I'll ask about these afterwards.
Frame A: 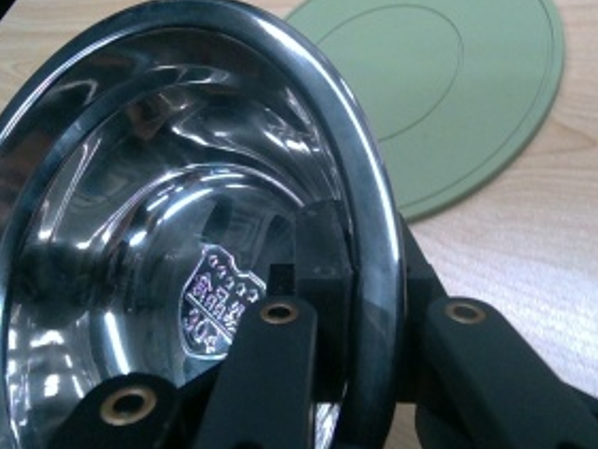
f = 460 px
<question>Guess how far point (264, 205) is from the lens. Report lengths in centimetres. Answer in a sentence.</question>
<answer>In camera coordinates, point (264, 205) has a depth of 14.3 centimetres.</answer>
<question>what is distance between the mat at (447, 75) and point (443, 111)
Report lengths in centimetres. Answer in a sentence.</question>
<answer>In the real scene, the mat at (447, 75) and point (443, 111) are separated by 1.9 centimetres, point to point.</answer>
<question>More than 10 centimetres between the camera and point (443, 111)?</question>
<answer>yep</answer>
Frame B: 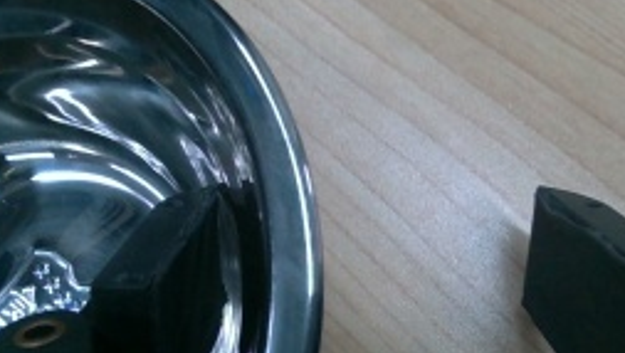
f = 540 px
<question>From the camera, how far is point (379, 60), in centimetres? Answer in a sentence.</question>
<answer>Seen from the camera, point (379, 60) lies at a depth of 13.3 centimetres.</answer>
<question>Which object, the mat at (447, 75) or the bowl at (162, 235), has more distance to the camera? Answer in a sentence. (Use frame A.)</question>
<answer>Of the mat at (447, 75) and the bowl at (162, 235), the camera is farther from the mat.</answer>
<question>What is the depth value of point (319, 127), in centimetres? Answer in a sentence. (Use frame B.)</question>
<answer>Point (319, 127) has a depth from the camera of 12.9 centimetres.</answer>
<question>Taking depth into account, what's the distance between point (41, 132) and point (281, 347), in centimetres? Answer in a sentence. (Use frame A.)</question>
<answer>The direct distance between point (41, 132) and point (281, 347) works out to 12.3 centimetres.</answer>
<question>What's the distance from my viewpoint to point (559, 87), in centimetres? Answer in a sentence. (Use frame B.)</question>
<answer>Seen from the camera, point (559, 87) lies at a depth of 12.3 centimetres.</answer>
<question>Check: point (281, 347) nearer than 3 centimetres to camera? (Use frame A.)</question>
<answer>nope</answer>
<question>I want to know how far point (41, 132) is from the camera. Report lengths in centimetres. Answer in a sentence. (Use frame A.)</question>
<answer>Seen from the camera, point (41, 132) lies at a depth of 14.5 centimetres.</answer>
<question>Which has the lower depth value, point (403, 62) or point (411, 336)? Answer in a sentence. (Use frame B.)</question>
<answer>Measured from the camera, the closer of point (403, 62) and point (411, 336) is point (411, 336).</answer>
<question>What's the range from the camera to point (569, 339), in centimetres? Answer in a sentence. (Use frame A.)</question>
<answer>Point (569, 339) has a depth from the camera of 14.1 centimetres.</answer>
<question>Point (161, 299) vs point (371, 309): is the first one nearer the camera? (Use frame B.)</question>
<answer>yep</answer>
